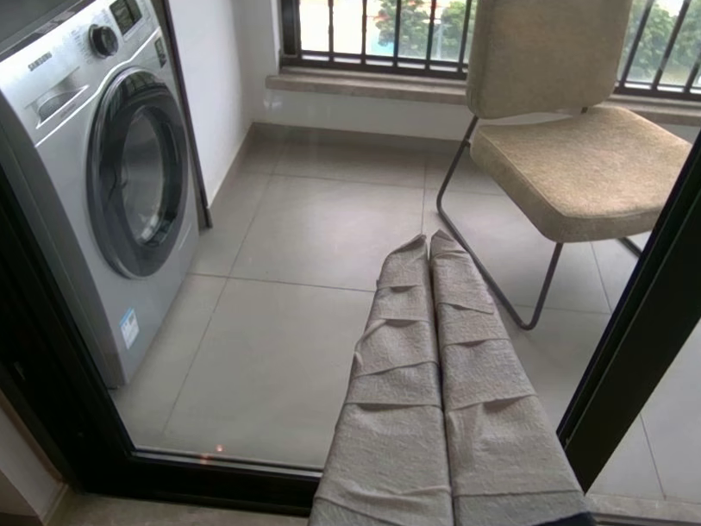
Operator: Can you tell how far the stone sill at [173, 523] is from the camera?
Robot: About 3.7 feet
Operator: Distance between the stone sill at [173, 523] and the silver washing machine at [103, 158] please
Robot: About 2.5 feet
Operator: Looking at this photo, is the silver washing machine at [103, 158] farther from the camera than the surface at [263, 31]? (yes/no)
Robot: No
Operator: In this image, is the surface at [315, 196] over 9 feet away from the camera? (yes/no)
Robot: No
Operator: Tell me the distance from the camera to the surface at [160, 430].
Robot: About 4.4 feet
